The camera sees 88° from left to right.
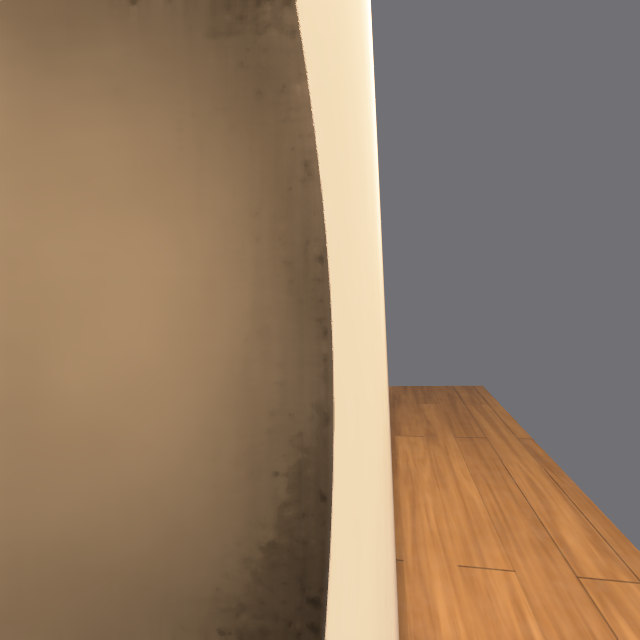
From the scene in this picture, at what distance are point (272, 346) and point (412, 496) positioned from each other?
1212mm

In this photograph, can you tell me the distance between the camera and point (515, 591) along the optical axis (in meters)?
0.80

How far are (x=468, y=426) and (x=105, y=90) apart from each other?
190.0 cm

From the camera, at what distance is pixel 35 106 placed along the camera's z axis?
6.3 cm

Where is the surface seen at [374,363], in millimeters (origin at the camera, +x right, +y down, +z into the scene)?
(13, 10, 80)

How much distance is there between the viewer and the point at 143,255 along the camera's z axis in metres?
0.09

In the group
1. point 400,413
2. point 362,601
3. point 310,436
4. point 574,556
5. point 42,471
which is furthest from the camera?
point 400,413

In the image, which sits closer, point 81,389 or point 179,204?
point 81,389

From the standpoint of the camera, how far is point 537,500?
1.11 metres

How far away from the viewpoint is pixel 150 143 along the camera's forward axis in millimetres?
94

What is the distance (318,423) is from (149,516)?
0.22 meters

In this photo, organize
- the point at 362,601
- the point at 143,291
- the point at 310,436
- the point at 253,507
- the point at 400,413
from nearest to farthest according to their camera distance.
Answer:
1. the point at 362,601
2. the point at 143,291
3. the point at 253,507
4. the point at 310,436
5. the point at 400,413

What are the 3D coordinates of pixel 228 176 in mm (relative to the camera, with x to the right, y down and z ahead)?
(-39, -61, 141)

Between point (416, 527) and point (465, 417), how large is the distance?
927mm

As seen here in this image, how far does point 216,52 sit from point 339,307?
0.16 metres

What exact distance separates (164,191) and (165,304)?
0.03 meters

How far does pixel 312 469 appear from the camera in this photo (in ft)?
0.87

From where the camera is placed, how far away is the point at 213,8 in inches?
5.30

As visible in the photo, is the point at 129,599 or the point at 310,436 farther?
the point at 310,436

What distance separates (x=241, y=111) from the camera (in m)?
0.16

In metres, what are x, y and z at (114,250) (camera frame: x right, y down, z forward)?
(-0.049, -0.017, 0.079)

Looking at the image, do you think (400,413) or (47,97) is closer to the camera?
(47,97)

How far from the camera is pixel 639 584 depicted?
79.3 centimetres
